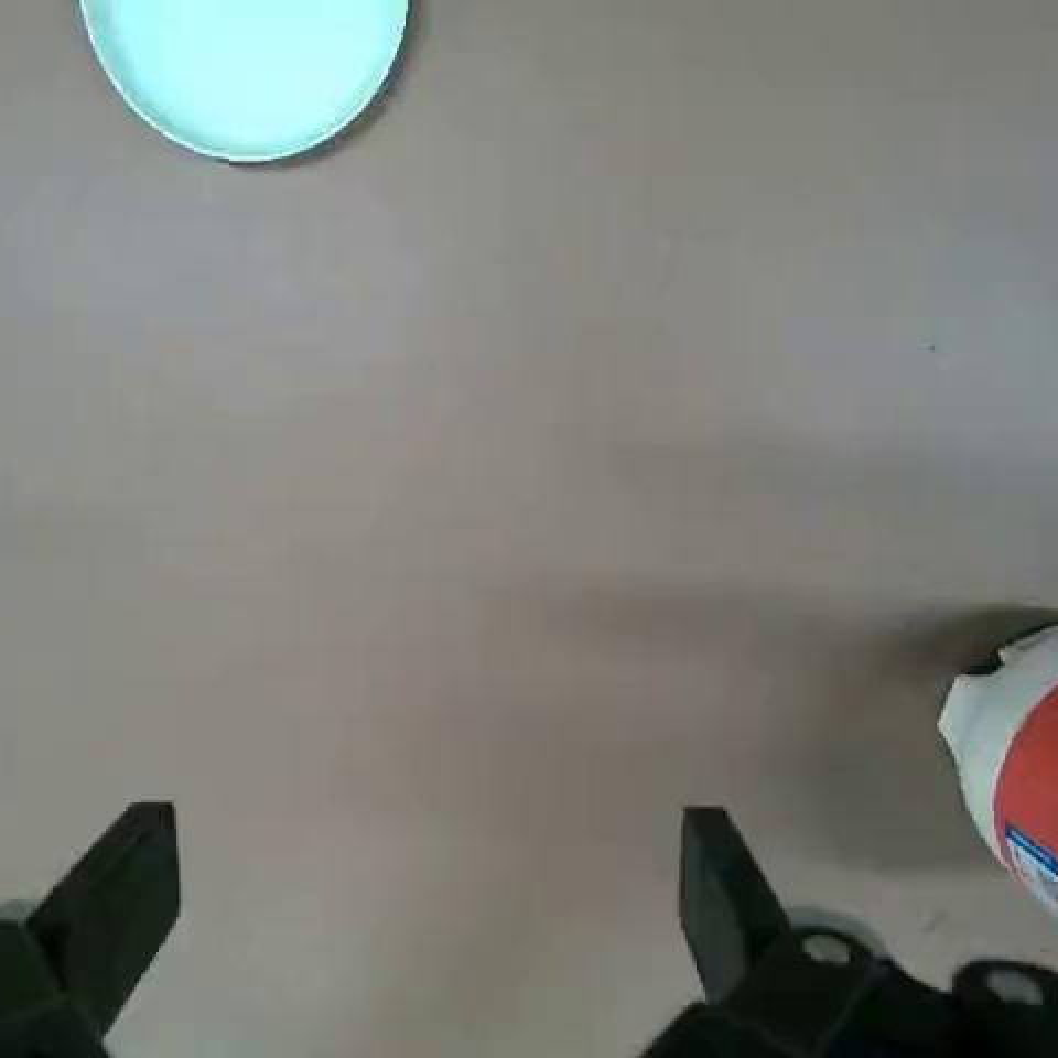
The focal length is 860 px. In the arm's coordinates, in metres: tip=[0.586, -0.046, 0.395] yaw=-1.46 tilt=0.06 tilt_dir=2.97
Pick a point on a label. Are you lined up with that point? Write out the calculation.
Label: at (1037, 865)
Where the gripper would land: (487, 507)
Offset right in the image ≈ 0.291 m
Offset up in the image ≈ -0.172 m
Image right, in the arm's axes = (cos(yaw), sin(yaw)) = (cos(-1.46), sin(-1.46)) = (0.111, -0.994)
Image up, in the arm's axes = (-sin(yaw), cos(yaw)) = (0.994, 0.111)
Move = offset right × image right + offset up × image up = 0.291 × (0.111, -0.994) + (-0.172) × (0.994, 0.111) = (-0.139, -0.308) m
New position = tip + move = (0.586, -0.046) + (-0.139, -0.308) = (0.447, -0.354) m
Distance to move = √((-0.139)² + (-0.308)²) = 0.338 m
Lined up (within 0.02 m)? 0.338 ≥ 0.02, so no
